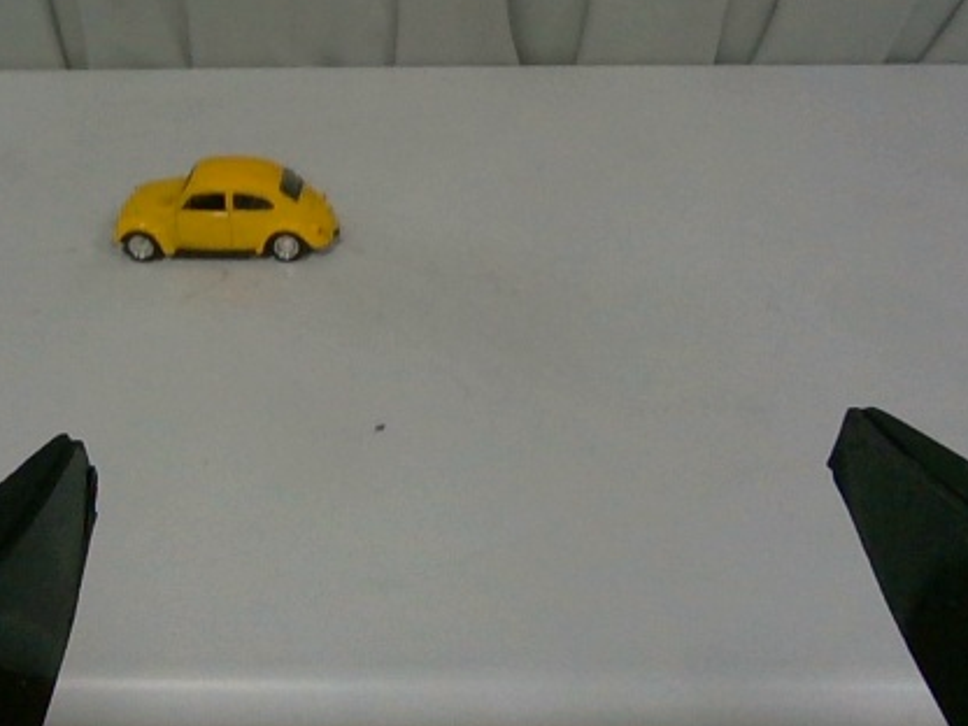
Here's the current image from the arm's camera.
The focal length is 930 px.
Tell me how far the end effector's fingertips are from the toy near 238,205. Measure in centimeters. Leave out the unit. 37
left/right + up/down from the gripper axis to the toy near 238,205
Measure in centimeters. left 6; down 15
